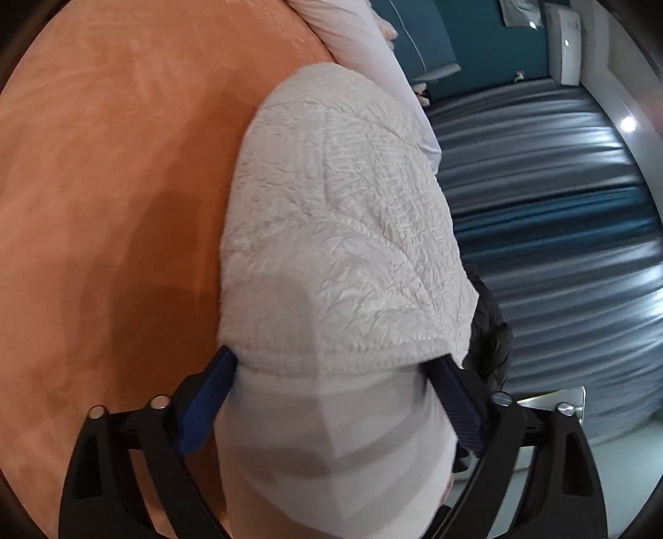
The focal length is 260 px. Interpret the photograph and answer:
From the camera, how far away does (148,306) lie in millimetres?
116

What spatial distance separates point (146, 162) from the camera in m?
0.120

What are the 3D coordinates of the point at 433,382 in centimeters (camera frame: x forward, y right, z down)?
(9.6, 4.2, 4.4)

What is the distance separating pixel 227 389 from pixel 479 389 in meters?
0.098

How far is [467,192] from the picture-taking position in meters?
1.464

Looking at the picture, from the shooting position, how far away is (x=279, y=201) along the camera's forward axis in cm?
12.5

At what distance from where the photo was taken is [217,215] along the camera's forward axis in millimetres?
169

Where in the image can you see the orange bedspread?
(116, 186)

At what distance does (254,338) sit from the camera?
3.84 inches

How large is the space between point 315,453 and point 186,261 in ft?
0.428

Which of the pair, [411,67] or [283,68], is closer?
[283,68]

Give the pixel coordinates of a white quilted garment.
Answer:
(344, 232)

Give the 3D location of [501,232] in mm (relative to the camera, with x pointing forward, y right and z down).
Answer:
(1321, 1035, -283)

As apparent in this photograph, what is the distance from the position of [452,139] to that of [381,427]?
6.652 ft

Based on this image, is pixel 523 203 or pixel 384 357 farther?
pixel 523 203

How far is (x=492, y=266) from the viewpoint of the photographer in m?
1.341

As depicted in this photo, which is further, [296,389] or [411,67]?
[411,67]

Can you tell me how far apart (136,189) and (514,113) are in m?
2.281

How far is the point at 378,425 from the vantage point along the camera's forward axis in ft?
0.288
